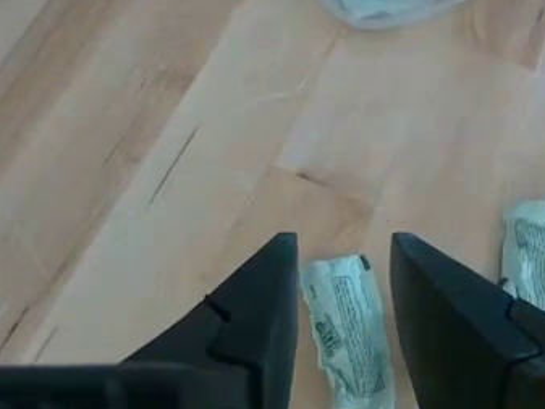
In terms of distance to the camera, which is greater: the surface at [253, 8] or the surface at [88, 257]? the surface at [253, 8]
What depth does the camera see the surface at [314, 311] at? roughly 187 mm
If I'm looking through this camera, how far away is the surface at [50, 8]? roughly 229 mm
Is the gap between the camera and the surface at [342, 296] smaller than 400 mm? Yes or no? yes
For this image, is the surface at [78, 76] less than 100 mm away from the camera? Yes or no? no
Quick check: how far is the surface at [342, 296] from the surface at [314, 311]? roughly 11 mm
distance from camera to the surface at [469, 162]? roughly 211 mm
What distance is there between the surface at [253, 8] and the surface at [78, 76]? roughly 81 mm
